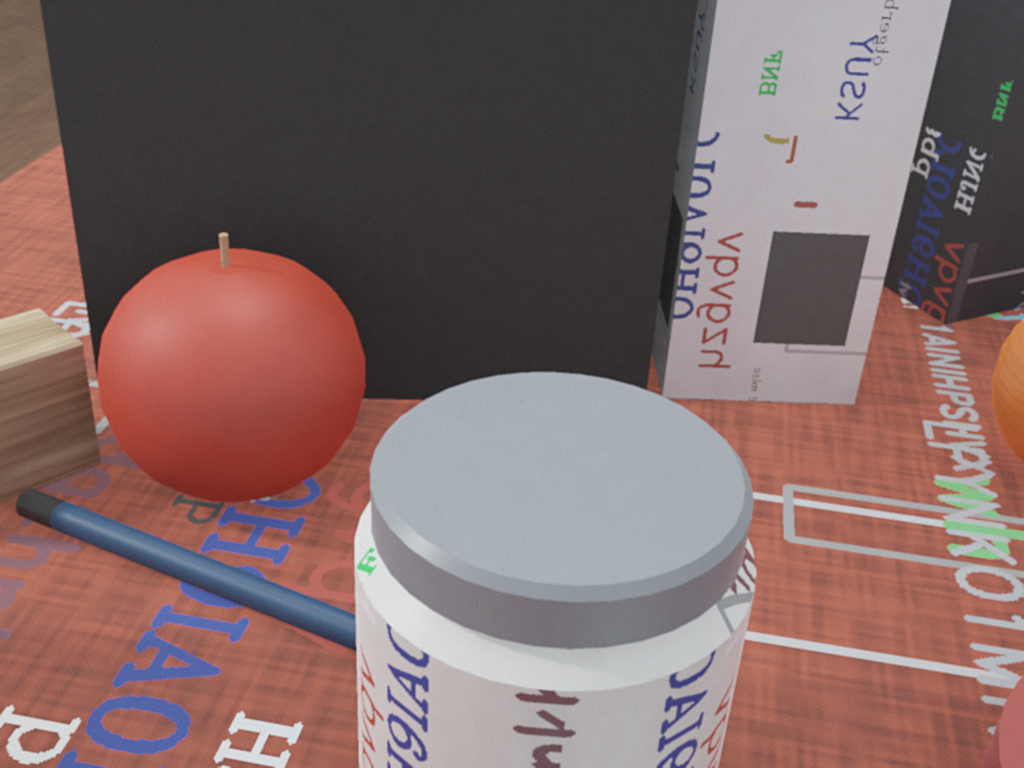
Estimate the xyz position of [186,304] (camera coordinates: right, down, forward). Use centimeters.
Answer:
(-9.3, -2.3, 33.9)

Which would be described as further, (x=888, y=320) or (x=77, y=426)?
(x=888, y=320)

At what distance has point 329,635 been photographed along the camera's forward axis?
0.32m

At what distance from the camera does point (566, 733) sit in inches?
8.50

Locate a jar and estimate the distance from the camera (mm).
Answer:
(551, 580), 205 mm

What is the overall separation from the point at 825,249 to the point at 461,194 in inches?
5.10

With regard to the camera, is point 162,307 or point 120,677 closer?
point 120,677

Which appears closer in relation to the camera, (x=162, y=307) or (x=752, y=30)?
(x=162, y=307)

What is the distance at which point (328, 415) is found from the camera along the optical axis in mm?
352

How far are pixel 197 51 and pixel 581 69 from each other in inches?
4.72

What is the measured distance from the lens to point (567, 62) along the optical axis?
37.3cm

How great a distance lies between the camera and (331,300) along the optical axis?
363 millimetres

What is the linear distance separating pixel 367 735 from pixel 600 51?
0.736 feet

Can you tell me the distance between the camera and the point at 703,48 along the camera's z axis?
0.39 metres

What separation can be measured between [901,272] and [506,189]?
0.725ft

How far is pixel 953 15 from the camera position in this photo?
474 millimetres

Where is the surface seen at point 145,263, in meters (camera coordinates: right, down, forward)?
(-0.125, -0.041, 0.402)

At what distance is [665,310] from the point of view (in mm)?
445
